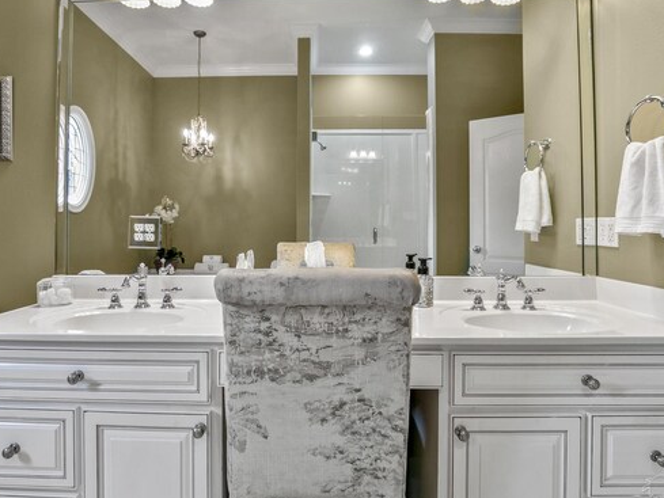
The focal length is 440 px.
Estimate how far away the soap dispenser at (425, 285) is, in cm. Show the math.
Endpoints: (425, 257), (425, 307)
True span ≈ 19.8 cm
Span in the image = 307 - 257 = 50 px
Distance = focal length * true span / span in the image = 440 * 19.8 / 50 = 174.2 cm
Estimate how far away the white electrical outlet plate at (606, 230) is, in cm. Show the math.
Endpoints: (608, 216), (608, 247)
True span ≈ 12.1 cm
Span in the image = 247 - 216 = 31 px
Distance = focal length * true span / span in the image = 440 * 12.1 / 31 = 171.7 cm
